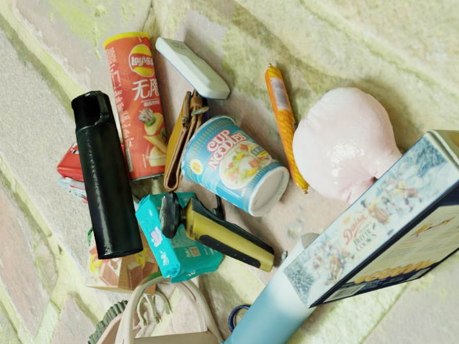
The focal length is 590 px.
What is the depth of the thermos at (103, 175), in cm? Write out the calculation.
Opposite edges: (89, 92), (121, 257)
Physical size across the view ≈ 24.7 cm
Apparent size = √((121 − 89)² + (257 − 92)²) = 168 px
Depth = focal length × physical size / apparent size = 590 × 24.7 / 168 = 86.7 cm
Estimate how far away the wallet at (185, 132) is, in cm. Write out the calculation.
Opposite edges: (199, 94), (165, 188)
Physical size across the view ≈ 13.5 cm
Apparent size = √((199 − 165)² + (188 − 94)²) = 100 px
Depth = focal length × physical size / apparent size = 590 × 13.5 / 100 = 79.7 cm
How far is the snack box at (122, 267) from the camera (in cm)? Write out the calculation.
Opposite edges: (86, 269), (158, 269)
Physical size across the view ≈ 11.7 cm
Apparent size = 158 − 86 = 72 px
Depth = focal length × physical size / apparent size = 590 × 11.7 / 72 = 95.9 cm
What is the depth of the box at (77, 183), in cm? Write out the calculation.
Opposite edges: (68, 149), (136, 209)
Physical size across the view ≈ 15.6 cm
Apparent size = √((136 − 68)² + (209 − 149)²) = 91 px
Depth = focal length × physical size / apparent size = 590 × 15.6 / 91 = 101.1 cm
